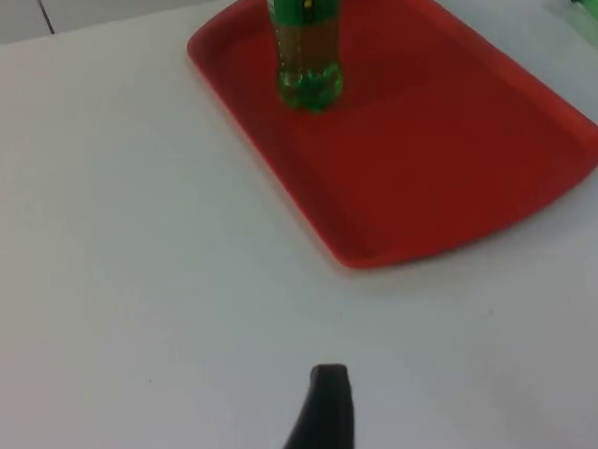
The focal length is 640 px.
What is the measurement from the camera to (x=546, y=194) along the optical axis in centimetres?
50.1

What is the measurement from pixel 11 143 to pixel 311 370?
36.1cm

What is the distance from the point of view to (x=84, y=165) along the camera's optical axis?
568mm

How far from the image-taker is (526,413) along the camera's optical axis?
40.4 cm

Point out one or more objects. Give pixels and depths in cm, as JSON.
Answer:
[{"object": "tray", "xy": [453, 179], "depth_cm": 53.0}, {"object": "standing bottle", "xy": [305, 42], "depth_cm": 53.4}]

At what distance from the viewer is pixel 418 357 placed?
1.420 ft

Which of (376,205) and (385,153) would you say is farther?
(385,153)

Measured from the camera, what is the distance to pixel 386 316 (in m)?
0.45

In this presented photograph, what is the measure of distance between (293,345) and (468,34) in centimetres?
37.6

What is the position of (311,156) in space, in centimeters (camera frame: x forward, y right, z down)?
(55.7, 1.0, -5.9)

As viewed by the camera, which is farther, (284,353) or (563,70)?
(563,70)

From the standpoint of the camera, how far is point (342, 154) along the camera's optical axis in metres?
0.56

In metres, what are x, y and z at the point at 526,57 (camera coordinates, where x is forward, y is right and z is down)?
(0.636, 0.220, -0.163)

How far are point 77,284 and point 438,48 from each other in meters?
0.41

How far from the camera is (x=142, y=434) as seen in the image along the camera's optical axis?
0.41 m

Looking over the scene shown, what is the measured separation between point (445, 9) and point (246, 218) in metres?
0.32

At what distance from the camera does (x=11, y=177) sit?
56.3 cm
